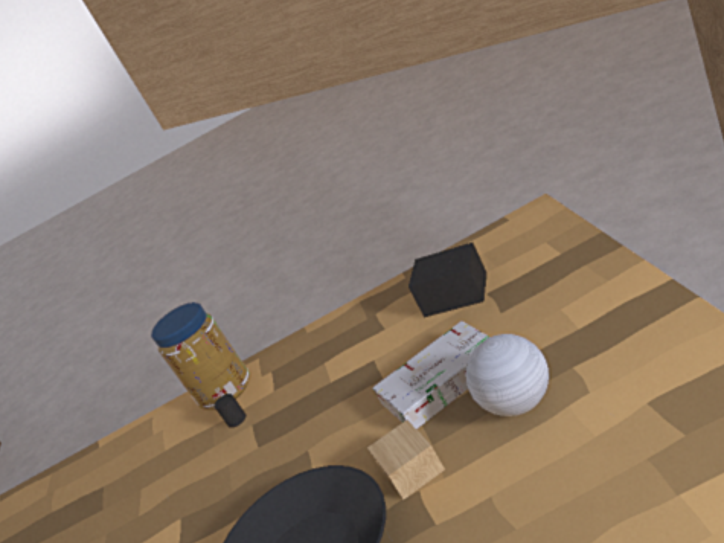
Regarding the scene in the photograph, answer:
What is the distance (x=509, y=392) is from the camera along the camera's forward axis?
638mm

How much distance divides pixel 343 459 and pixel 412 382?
98 mm

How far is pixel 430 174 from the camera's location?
279.8cm

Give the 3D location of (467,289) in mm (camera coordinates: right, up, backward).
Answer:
(114, -19, -840)

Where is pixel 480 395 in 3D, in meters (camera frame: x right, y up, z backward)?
(0.100, -0.104, -0.653)

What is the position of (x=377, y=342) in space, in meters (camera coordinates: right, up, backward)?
(0.017, -0.080, -0.875)

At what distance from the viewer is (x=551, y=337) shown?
0.74 metres

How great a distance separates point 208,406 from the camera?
2.967 ft

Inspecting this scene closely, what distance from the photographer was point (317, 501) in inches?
27.08

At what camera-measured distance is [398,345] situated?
85.1 centimetres

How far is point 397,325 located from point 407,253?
4.903 ft

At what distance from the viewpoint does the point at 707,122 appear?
7.242 feet

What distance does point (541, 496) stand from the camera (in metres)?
0.59

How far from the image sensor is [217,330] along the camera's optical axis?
893mm
